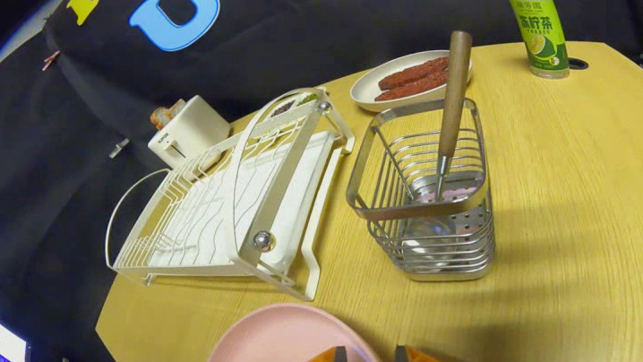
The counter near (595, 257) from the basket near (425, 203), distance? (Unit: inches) 5.3 inches
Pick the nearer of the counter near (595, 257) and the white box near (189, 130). the counter
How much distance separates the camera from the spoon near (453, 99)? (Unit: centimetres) 16.8 centimetres
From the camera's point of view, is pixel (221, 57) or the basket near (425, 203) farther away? pixel (221, 57)
